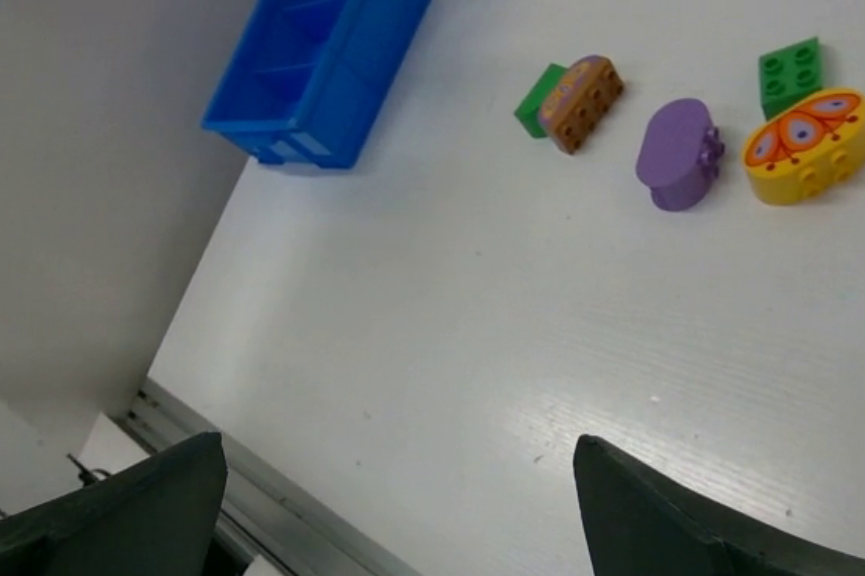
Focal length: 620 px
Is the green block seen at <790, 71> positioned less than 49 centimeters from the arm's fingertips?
yes
